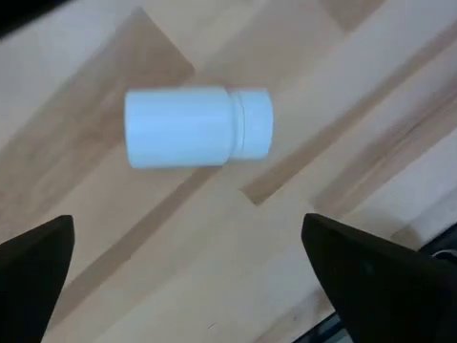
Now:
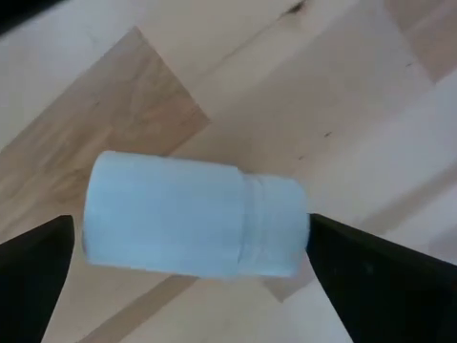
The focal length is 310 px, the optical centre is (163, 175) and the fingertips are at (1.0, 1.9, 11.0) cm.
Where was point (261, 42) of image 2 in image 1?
[228, 11]
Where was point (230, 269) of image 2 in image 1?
[224, 156]
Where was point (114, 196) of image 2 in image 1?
[143, 119]
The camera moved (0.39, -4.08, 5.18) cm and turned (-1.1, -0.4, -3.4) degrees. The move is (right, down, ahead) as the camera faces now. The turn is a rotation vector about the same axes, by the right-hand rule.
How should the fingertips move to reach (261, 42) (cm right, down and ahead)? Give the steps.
In image 1: (228, 11)
Lens distortion: small
With the camera's turn undone = (228, 11) rotated by (1.1, 0.4, 3.4) degrees = (241, 7)
Disparity in y = 7 - 42 = -35 px
Pixels from centre = 7 - 175 = -168 px
Depth = (focal length × move down - pixels from centre × move ahead) / disparity = (310 × (-4.08) - (-168) × 5.18) / (-35) = (-1264.8 - (-870.24)) / (-35) = -394.56 / (-35) = 11.3 cm
Right of the camera = (x - centre x) × depth / focal length = (261 - 163) × 11.3 / 310 = 3.6 cm
Down from the camera = (y - centre y) × depth / focal length = (42 - 175) × 11.3 / 310 = -4.8 cm
Offset = (right, down, depth) - fingertips = (3.6, -4.8, 11.3) - (1.0, 1.9, 11.0) = (2.6, -6.7, 0.3) cm
Between the fingers? no
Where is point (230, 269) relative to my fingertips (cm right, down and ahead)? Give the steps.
In image 1: (224, 156)
Lens distortion: small
With the camera's turn undone = (224, 156) rotated by (1.1, 0.4, 3.4) degrees = (228, 154)
Disparity in y = 154 - 269 = -115 px
Pixels from centre = 154 - 175 = -21 px
Depth = (focal length × move down - pixels from centre × move ahead) / disparity = (310 × (-4.08) - (-21) × 5.18) / (-115) = (-1264.8 - (-108.78)) / (-115) = -1156.02 / (-115) = 10.1 cm
Right of the camera = (x - centre x) × depth / focal length = (230 - 163) × 10.1 / 310 = 2.2 cm
Down from the camera = (y - centre y) × depth / focal length = (269 - 175) × 10.1 / 310 = 3.1 cm
Offset = (right, down, depth) - fingertips = (2.2, 3.1, 10.1) - (1.0, 1.9, 11.0) = (1.2, 1.2, -0.9) cm
Between the fingers? yes
